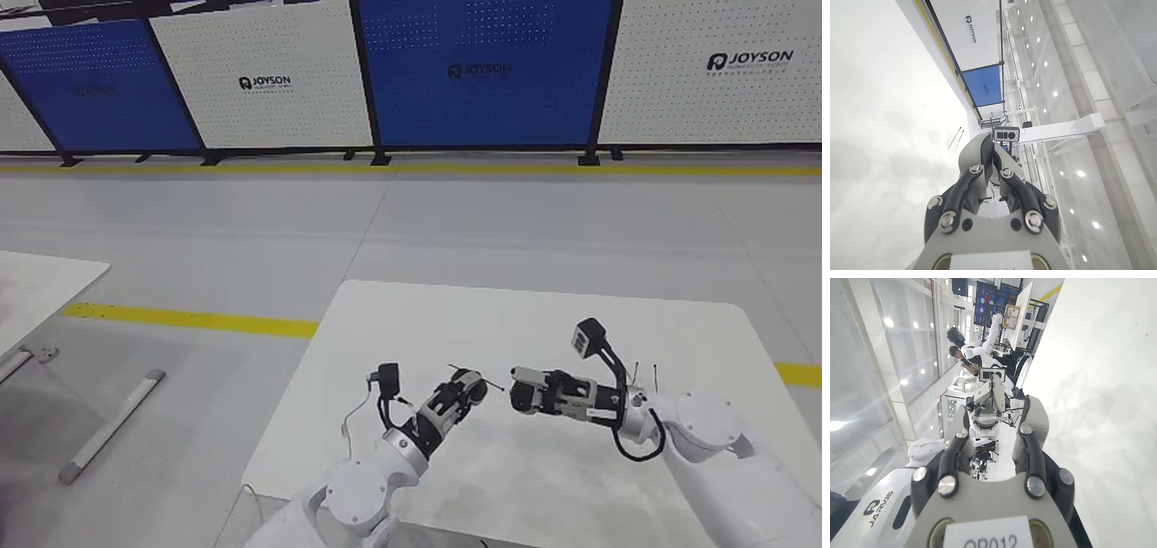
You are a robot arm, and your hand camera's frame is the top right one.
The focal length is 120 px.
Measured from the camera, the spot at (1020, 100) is 5.1 m away.
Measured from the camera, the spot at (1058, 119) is 3.9 m away.
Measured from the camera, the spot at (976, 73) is 2.4 m away.
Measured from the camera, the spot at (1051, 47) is 3.7 m away.
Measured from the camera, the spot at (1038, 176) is 5.0 m away.
